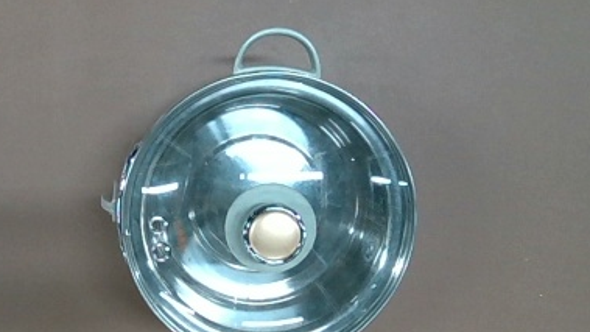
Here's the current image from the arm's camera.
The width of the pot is 9.5 inches.
